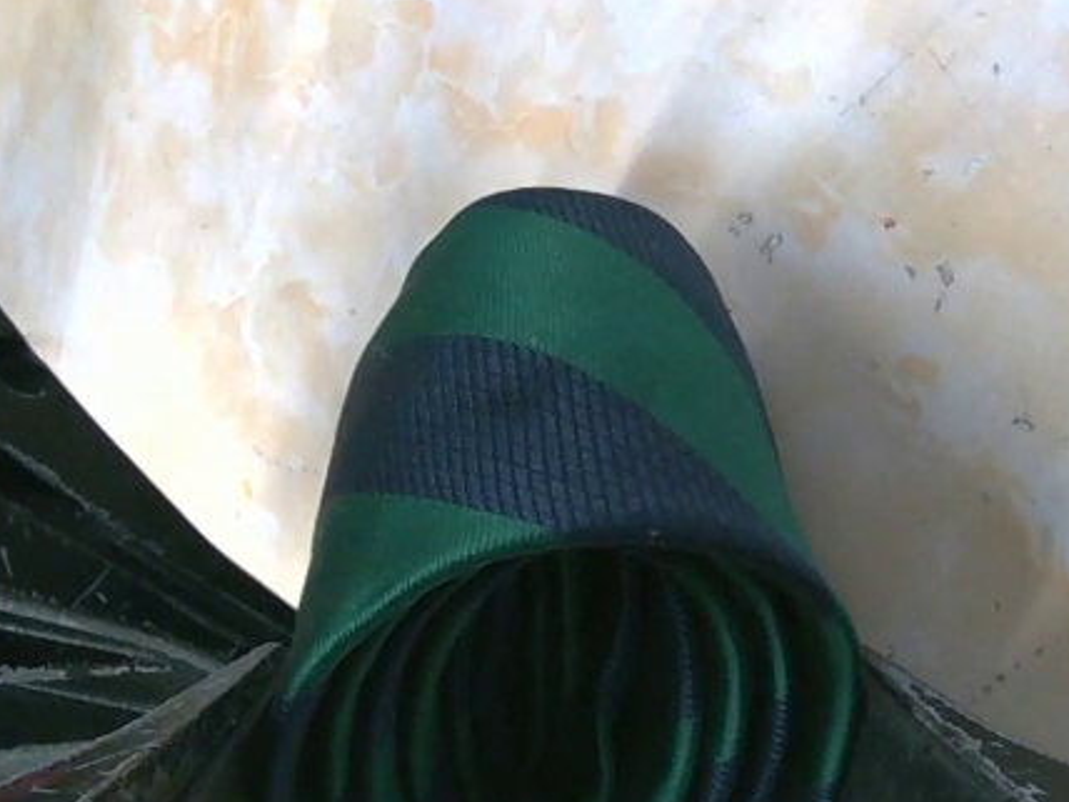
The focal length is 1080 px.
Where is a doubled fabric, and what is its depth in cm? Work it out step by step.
Location: (565, 718)
Endpoints: (312, 555), (858, 676)
Size in pixels = √((858 - 312)² + (676 - 555)²) = 559 px
Actual size ≈ 6.3 cm
Distance from the camera = focal length × actual size / size in pixels = 1080 × 6.3 / 559 = 12.2 cm
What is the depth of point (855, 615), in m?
0.150
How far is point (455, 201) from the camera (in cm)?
21.0
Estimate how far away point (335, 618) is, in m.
0.112
